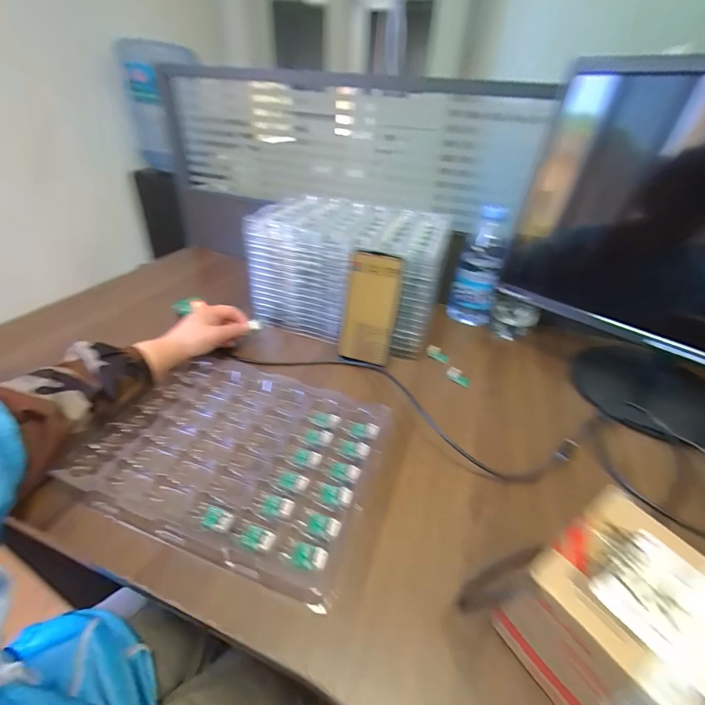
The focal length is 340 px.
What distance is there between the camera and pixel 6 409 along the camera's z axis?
0.309 m

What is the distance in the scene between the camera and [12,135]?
1.234 meters

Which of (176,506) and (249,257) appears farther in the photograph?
(249,257)

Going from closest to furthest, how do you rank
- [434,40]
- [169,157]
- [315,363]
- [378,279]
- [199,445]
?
[199,445] < [378,279] < [315,363] < [169,157] < [434,40]

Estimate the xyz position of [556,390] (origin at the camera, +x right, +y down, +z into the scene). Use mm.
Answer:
(272, 51, 458)

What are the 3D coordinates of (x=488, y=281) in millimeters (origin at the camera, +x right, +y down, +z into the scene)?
(230, -120, 580)

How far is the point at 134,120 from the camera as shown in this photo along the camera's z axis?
1087 millimetres

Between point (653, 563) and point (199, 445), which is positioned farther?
point (199, 445)

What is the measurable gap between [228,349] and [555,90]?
0.547 meters

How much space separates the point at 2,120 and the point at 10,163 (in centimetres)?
13.6

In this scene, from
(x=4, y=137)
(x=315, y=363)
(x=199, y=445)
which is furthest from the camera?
(x=4, y=137)

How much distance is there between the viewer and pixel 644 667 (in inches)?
6.75

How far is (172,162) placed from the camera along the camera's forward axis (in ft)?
3.663

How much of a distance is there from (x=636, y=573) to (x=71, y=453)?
1.515ft

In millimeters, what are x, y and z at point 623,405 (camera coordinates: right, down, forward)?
(340, 67, 431)

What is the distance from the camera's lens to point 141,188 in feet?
4.123

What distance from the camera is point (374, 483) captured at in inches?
13.59

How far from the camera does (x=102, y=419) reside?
357mm

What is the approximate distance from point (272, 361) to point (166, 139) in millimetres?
1010

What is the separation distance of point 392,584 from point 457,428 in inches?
8.33

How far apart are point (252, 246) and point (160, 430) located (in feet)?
0.926

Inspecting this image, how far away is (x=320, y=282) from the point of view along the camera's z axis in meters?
0.504
